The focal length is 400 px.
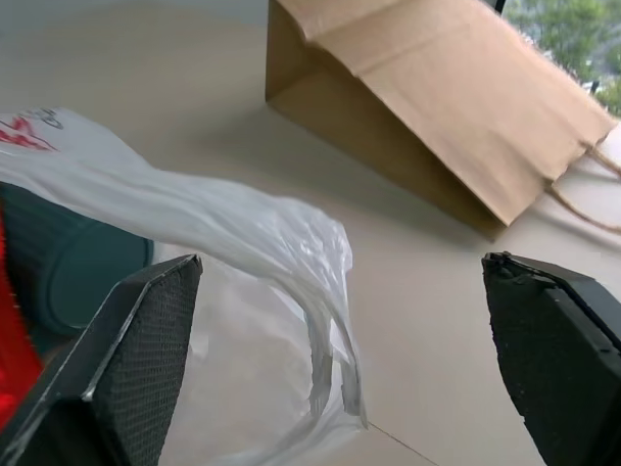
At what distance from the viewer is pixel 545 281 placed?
7.6 cm

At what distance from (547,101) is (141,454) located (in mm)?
377

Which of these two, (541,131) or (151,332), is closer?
(151,332)

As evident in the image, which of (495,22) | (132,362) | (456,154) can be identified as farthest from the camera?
(495,22)

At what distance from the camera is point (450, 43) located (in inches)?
13.20

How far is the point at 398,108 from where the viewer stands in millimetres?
280

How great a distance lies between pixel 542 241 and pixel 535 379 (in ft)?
0.724

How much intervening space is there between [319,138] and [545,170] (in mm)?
173

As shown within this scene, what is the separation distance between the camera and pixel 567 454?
6.8 centimetres

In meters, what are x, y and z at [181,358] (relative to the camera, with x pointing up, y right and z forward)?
(-0.027, -0.028, 0.087)

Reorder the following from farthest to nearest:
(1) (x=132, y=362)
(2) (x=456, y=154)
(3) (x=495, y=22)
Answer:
(3) (x=495, y=22), (2) (x=456, y=154), (1) (x=132, y=362)

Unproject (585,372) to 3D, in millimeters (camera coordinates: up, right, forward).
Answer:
(-22, 43, 63)

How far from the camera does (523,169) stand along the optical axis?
279mm

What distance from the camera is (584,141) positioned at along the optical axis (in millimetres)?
319

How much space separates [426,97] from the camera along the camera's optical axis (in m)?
0.293

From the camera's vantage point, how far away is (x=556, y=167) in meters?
0.291

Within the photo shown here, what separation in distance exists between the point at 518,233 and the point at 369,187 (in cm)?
10.6

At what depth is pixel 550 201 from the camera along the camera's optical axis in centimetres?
29.2

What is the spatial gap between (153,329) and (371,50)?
28.7 centimetres

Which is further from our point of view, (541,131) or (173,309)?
(541,131)

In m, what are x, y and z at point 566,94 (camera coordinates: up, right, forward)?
(0.118, 0.218, 0.347)

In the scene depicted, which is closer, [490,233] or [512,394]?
[512,394]

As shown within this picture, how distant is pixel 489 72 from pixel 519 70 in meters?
0.035
